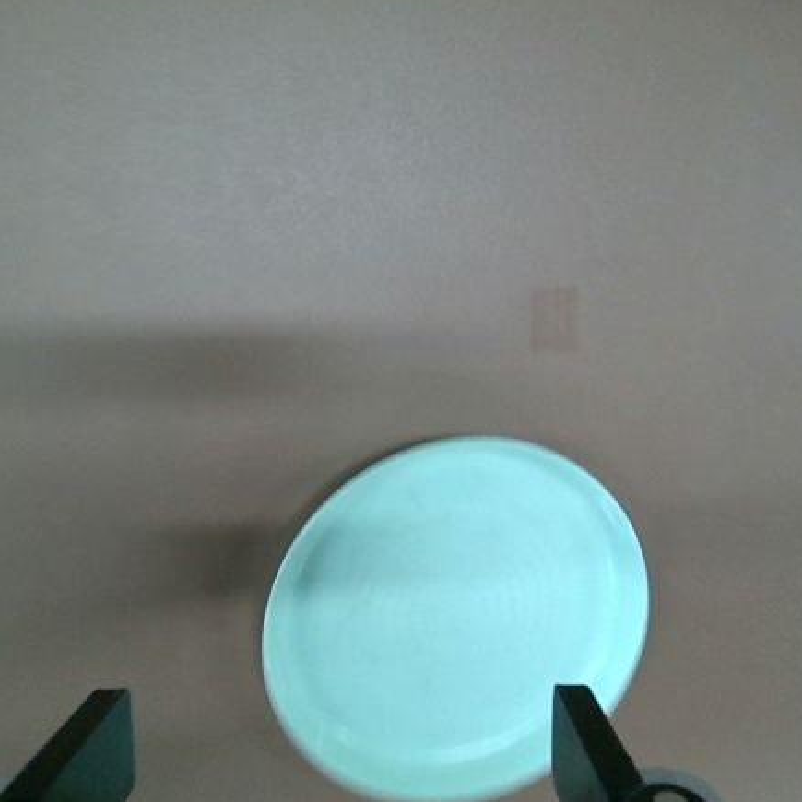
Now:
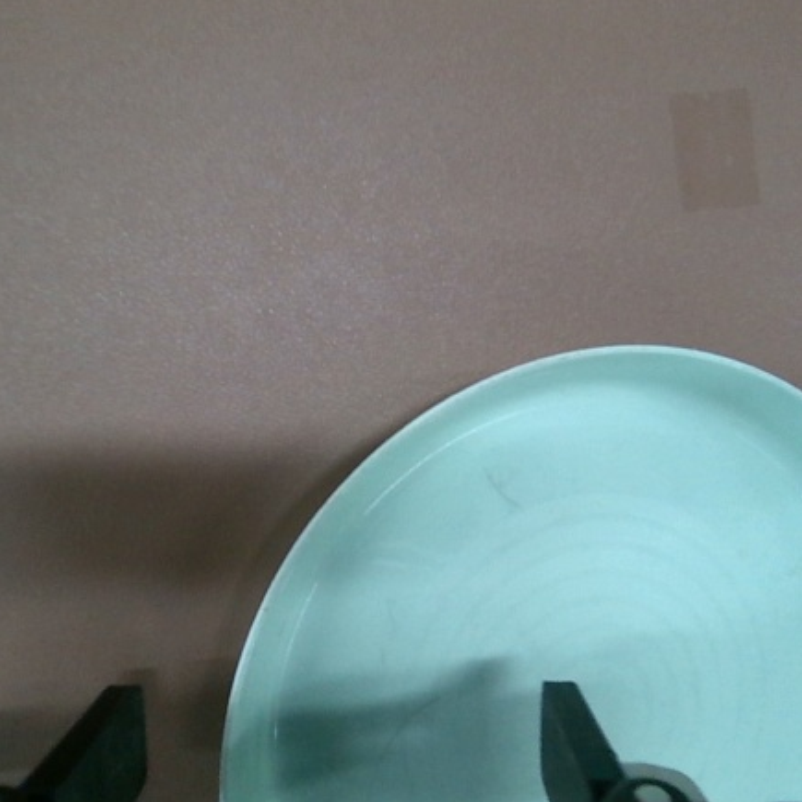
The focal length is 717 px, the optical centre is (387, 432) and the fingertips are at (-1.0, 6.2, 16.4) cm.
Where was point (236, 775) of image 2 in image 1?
[276, 590]
